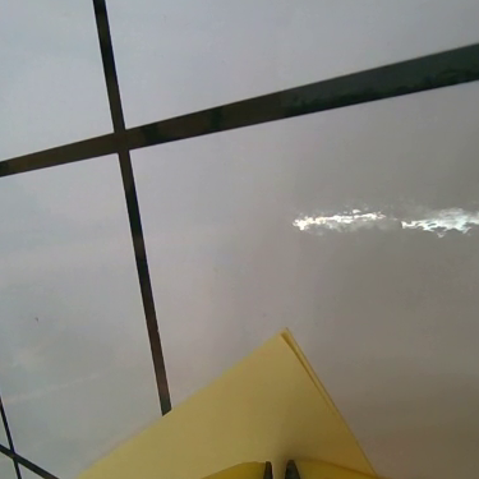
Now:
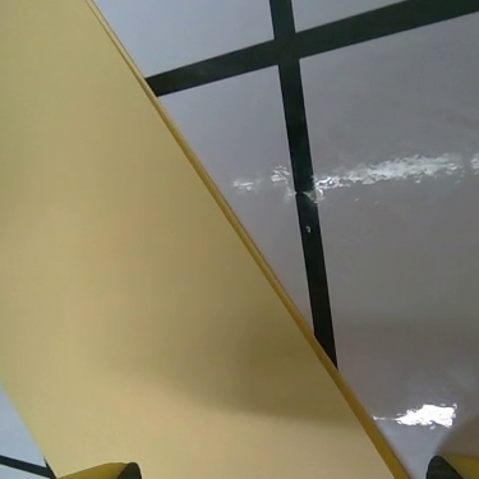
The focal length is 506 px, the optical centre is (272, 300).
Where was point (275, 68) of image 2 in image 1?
moved
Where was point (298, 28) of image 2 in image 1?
moved
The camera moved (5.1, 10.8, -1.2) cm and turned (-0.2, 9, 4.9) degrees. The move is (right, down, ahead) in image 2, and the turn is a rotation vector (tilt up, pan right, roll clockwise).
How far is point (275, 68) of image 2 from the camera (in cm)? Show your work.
Match in image 1: it moved, so can't triangulate
Estimated depth ≈ 8.4 cm
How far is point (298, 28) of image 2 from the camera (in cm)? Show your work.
Match in image 1: it moved, so can't triangulate
Estimated depth ≈ 8.0 cm
